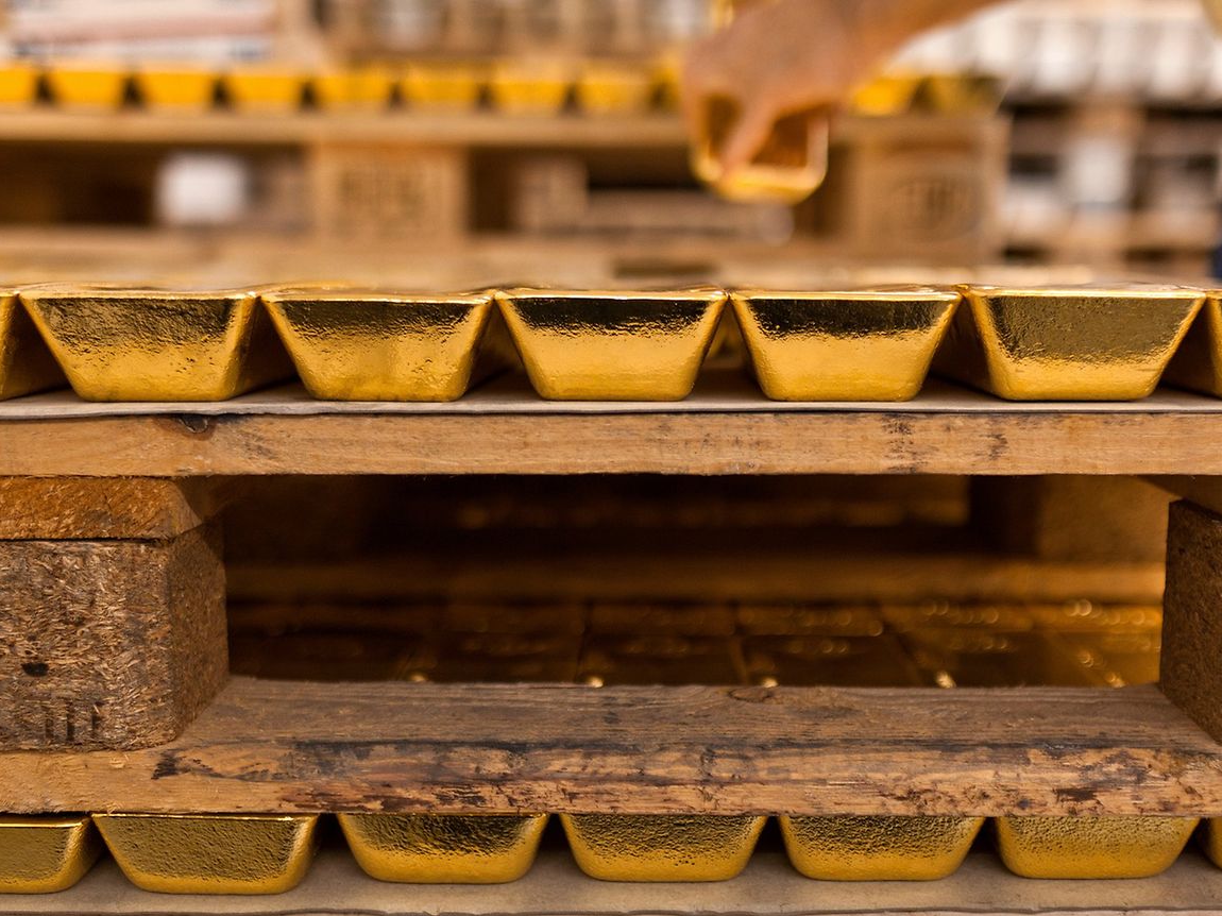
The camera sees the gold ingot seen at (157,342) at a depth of 45 cm.
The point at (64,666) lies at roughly 47 cm from the camera.
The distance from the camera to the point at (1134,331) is 46 cm.
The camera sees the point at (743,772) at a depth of 48 cm.
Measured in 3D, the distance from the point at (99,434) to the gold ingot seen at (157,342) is 4 cm.
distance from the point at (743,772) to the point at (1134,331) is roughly 20 cm
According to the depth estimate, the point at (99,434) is 46 cm from the camera.
